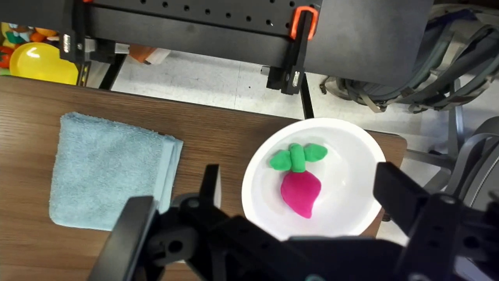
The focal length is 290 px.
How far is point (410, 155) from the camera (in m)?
1.253
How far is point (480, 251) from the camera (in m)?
0.102
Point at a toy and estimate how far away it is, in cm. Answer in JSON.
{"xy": [300, 185], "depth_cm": 45.1}
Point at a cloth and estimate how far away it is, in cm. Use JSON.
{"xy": [117, 159], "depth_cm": 41.3}
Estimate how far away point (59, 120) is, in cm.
41.1
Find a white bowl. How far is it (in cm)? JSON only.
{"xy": [347, 207], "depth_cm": 48.1}
